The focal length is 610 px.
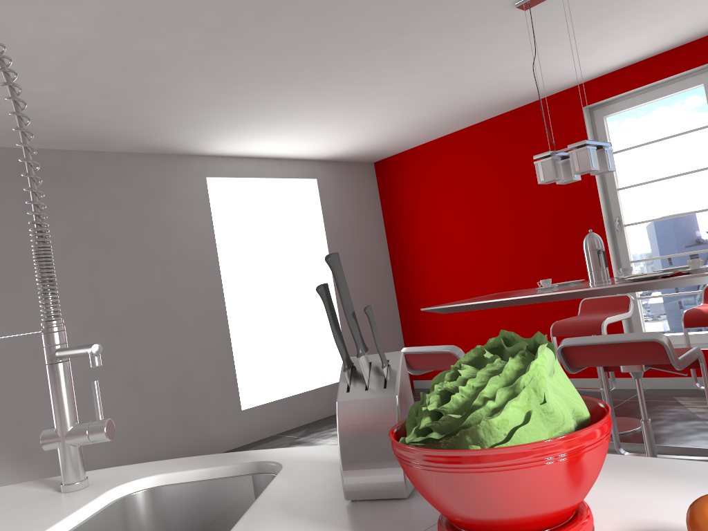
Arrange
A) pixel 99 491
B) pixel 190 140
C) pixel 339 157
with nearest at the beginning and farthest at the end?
pixel 99 491
pixel 190 140
pixel 339 157

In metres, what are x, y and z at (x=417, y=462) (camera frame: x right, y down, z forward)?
(0.06, 0.19, 0.58)

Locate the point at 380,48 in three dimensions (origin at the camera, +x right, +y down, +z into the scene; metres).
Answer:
(0.16, -1.32, 3.73)

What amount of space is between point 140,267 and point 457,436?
15.6ft

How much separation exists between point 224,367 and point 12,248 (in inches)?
75.6

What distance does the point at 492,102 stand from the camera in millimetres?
5341

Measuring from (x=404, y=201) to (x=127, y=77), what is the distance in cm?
372

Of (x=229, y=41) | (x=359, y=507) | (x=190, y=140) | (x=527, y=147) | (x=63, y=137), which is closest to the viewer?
(x=359, y=507)

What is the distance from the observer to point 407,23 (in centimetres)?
345

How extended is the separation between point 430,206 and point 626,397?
2.71 meters

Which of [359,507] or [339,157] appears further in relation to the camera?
[339,157]

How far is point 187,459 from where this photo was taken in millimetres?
1219

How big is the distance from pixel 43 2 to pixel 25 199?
7.25 feet

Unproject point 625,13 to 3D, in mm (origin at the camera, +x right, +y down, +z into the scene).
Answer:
(1689, -1568, 3815)

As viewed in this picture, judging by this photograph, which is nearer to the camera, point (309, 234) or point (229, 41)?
point (229, 41)

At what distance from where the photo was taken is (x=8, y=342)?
425 cm

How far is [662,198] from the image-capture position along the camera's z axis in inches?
194

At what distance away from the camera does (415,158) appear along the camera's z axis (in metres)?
6.58

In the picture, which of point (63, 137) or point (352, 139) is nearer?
point (63, 137)

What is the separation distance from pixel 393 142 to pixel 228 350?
2.62m

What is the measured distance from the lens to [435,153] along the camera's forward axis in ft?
20.9

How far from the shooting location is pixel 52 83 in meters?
3.47

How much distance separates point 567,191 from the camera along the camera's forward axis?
17.6 feet
